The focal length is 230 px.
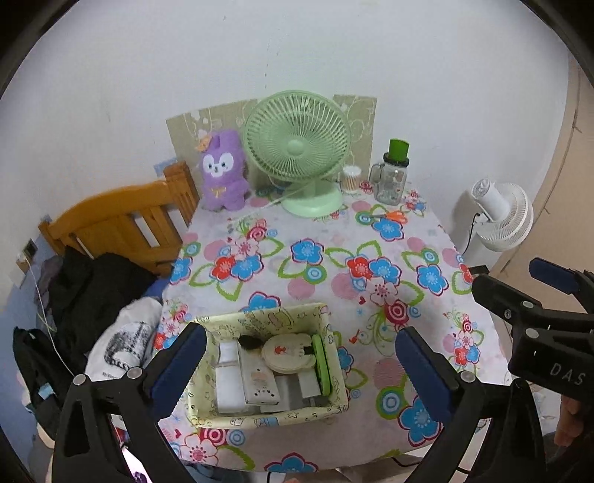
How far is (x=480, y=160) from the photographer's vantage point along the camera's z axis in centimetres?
62.5

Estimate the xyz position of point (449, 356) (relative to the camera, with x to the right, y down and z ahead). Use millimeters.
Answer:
(277, 179, 325)

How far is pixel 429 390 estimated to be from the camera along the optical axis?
0.071 meters

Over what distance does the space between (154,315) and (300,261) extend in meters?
0.493

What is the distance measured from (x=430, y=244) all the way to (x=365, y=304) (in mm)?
256

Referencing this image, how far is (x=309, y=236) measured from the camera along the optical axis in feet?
1.770

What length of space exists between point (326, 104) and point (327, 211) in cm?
29.2

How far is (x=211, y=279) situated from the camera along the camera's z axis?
468mm

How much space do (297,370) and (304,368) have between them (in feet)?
0.034

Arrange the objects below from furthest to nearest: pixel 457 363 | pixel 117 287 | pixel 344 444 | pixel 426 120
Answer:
pixel 117 287 → pixel 426 120 → pixel 457 363 → pixel 344 444

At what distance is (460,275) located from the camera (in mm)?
440

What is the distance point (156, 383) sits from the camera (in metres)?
0.064

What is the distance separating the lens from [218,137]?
531 mm

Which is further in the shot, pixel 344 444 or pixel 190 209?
pixel 190 209

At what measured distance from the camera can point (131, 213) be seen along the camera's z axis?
66.5cm

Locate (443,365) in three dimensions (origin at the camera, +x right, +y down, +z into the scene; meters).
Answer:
(0.058, 0.043, 0.072)

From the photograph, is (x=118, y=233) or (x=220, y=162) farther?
(x=118, y=233)
